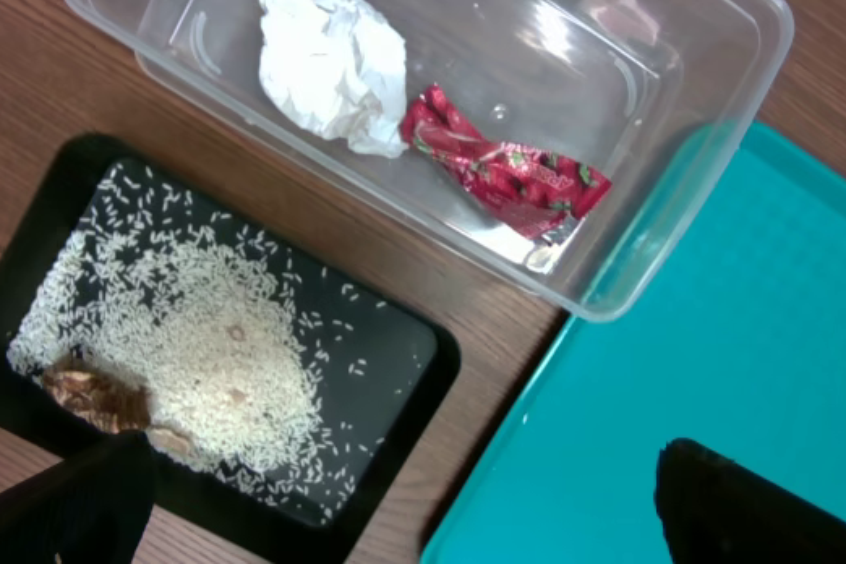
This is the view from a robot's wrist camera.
How much do the fingers need to go left or right to get in line with the white tissue seen at 333,60? [cm] Reply in plain English.

With respect to the gripper tips, the lateral displacement of the white tissue seen at 333,60 is 4.4 cm to the left.

How far must the arm move sideways so the gripper is aligned with the red wrapper seen at 534,188? [cm] Reply in plain English.

Measured sideways from the fingers, the position of the red wrapper seen at 534,188 is 7.3 cm to the right.

In which direction and by how much should the end effector translate sideways to align with the black tray seen at 386,401? [cm] Reply in plain English.

The horizontal offset in the image from the tool tip to the black tray seen at 386,401 is 1.6 cm to the left.

Suppose you drive the end effector forward by 30 cm. Would you still come up short of the red wrapper seen at 534,188?

no

How far does the arm still need to advance before the fingertips are even with the black tray seen at 386,401? [cm] Reply in plain English.

Measured along the approach axis, the fingertips are short of the black tray seen at 386,401 by 21.8 cm.

